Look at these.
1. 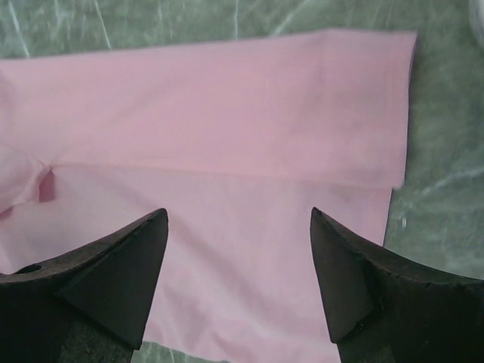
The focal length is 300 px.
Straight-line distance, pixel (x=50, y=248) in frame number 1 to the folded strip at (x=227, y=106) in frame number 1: 30.6 cm.
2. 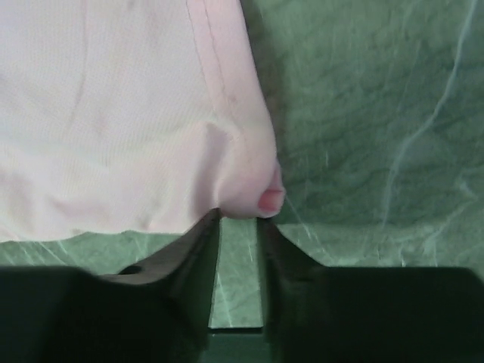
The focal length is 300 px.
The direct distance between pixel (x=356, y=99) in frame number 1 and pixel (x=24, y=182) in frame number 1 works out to 39.7 cm.
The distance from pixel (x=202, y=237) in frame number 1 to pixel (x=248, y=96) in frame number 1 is 14.9 cm.
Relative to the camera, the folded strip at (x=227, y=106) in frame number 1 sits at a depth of 27.2 cm.
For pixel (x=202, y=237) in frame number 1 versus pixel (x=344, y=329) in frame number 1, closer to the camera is pixel (x=344, y=329) in frame number 1.
